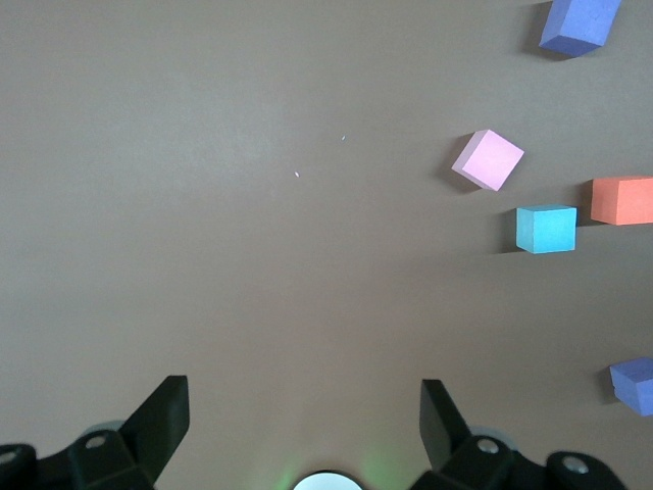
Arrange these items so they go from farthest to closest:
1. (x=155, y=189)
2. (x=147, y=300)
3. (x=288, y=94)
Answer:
1. (x=147, y=300)
2. (x=155, y=189)
3. (x=288, y=94)

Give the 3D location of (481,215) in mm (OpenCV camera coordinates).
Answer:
(236, -52, 616)

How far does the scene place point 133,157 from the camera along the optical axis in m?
0.617

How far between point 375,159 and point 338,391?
0.398 metres

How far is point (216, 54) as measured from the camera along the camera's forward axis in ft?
1.901

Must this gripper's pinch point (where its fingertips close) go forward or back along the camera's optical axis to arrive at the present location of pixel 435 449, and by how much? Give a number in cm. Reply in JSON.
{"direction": "back", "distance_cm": 3.2}

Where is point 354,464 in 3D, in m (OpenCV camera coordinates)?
(0.046, 0.395, 0.720)

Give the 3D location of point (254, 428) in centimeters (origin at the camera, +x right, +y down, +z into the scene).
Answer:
(-13.6, 32.4, 71.3)

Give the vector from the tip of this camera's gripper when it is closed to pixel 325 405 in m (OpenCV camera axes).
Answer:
(0.004, 0.214, 0.533)

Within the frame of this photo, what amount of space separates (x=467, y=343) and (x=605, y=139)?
14.83 inches

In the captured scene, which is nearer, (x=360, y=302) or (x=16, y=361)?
(x=360, y=302)

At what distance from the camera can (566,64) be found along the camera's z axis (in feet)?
1.851

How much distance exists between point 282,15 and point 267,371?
0.562m

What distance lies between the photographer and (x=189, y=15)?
1.870 feet

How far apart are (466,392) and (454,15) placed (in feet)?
1.951

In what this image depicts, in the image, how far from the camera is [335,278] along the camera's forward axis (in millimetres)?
646

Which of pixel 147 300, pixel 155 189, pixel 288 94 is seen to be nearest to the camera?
pixel 288 94

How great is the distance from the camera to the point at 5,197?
0.639 metres

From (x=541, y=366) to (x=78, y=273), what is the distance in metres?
0.799

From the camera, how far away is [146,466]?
124mm

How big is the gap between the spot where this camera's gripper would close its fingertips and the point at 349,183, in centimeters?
47.9

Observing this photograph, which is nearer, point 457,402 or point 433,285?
point 433,285

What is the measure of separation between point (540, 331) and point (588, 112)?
34.7 cm

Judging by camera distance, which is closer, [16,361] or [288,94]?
[288,94]

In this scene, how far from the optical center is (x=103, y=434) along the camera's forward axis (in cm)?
10.6

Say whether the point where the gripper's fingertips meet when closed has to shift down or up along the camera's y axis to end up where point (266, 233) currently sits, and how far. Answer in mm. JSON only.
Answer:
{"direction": "up", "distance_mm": 88}

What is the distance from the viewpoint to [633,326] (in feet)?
2.111
